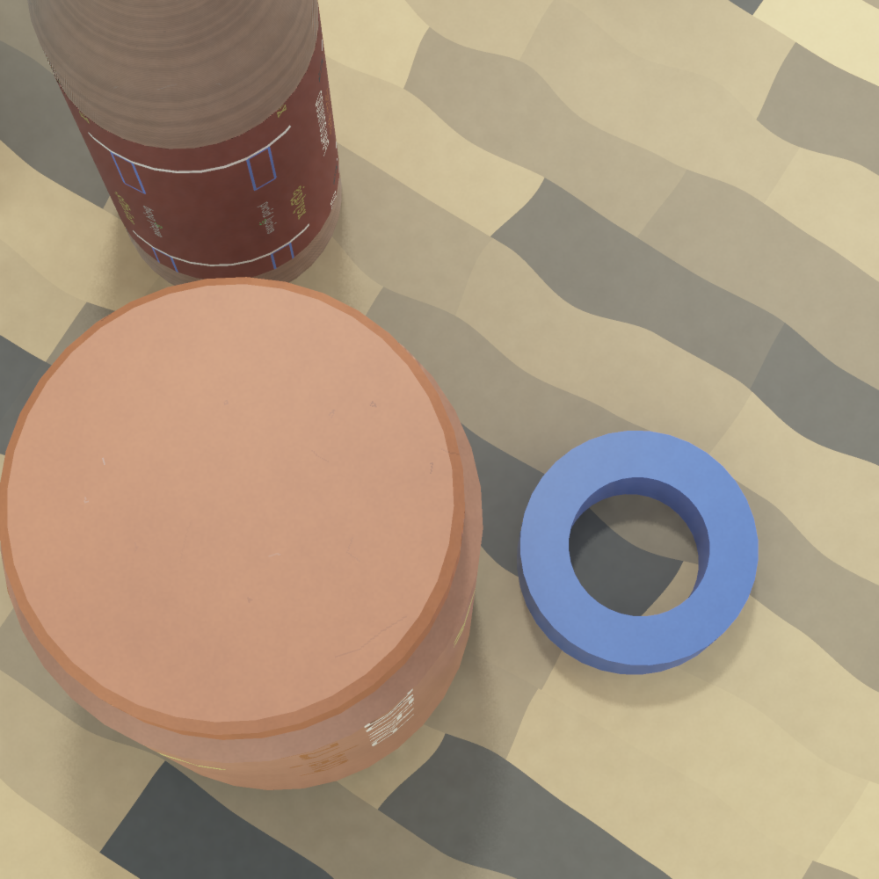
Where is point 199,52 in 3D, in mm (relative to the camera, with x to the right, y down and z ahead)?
(-43, -70, 347)

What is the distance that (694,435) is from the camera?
0.461m

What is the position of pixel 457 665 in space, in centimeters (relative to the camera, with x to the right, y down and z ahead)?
(0.4, 5.1, 42.9)

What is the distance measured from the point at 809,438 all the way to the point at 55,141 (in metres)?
0.199

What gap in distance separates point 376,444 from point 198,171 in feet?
0.264

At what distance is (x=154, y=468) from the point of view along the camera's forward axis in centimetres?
33.9

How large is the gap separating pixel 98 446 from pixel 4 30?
0.607 feet

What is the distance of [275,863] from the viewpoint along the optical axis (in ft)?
1.434

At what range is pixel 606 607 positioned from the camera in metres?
0.432

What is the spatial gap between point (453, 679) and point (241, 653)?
0.116 metres

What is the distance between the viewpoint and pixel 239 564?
335mm

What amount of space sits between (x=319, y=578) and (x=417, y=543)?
18 millimetres

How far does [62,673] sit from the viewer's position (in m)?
0.348

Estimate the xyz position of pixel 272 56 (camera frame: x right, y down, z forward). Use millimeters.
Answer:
(-31, -71, 358)

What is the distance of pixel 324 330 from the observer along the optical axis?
0.345m

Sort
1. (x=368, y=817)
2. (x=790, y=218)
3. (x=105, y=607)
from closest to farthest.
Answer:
(x=105, y=607) < (x=368, y=817) < (x=790, y=218)

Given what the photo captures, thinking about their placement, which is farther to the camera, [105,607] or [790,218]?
[790,218]

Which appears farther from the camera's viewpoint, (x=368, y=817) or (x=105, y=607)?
(x=368, y=817)

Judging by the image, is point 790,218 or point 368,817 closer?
point 368,817

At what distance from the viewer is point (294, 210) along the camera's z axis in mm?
429

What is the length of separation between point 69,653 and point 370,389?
2.74 inches

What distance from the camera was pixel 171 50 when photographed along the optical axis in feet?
1.134

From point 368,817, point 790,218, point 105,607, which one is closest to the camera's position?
point 105,607
